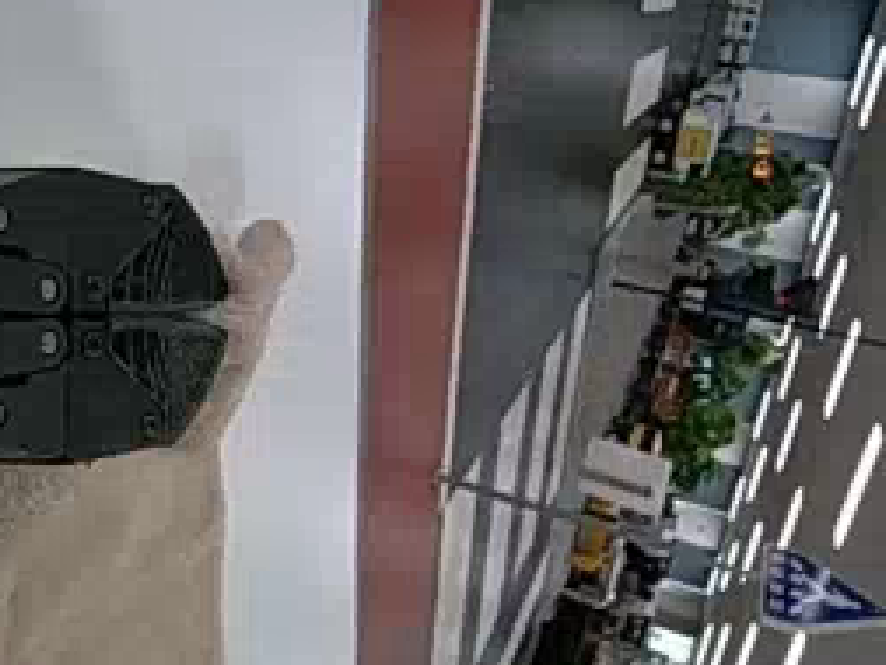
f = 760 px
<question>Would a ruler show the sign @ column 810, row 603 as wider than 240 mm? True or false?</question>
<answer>True.</answer>
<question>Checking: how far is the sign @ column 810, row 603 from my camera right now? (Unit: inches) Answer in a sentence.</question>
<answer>Relative to the camera, the sign @ column 810, row 603 sits at a depth of 121.3 in.</answer>
